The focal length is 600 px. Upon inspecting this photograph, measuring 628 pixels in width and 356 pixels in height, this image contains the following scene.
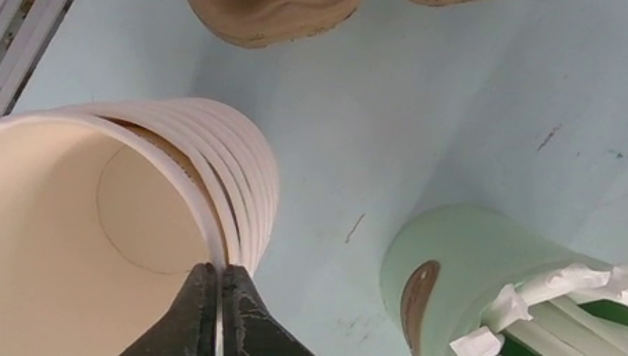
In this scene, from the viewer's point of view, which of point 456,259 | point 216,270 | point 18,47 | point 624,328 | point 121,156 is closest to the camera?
point 216,270

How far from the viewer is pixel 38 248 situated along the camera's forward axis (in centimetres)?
18.6

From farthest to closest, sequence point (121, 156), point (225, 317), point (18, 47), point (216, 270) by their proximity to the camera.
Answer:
point (18, 47), point (121, 156), point (216, 270), point (225, 317)

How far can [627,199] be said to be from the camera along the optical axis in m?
0.436

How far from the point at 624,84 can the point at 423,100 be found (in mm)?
131

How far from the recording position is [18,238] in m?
0.178

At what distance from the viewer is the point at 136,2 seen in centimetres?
38.9

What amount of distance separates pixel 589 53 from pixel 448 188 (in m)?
0.124

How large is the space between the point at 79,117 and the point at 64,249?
7.6 cm

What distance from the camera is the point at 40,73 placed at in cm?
38.9

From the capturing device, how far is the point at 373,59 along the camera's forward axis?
408mm

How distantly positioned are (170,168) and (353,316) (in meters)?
0.312

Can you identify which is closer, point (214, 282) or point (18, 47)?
point (214, 282)

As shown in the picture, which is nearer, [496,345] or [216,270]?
[216,270]

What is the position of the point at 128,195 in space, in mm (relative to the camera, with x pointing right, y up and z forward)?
(-72, -7, 222)

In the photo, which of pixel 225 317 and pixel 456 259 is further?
pixel 456 259

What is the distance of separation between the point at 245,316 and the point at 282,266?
0.319 meters

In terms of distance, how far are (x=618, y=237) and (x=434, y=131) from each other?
14.8cm

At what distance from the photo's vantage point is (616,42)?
42.1 cm

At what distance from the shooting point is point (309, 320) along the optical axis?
42.8 cm

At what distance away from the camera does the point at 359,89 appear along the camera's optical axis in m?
0.410

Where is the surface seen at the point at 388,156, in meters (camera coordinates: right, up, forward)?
(0.048, 0.014, 0.417)

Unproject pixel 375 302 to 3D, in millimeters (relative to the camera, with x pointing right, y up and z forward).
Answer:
(42, -88, 430)
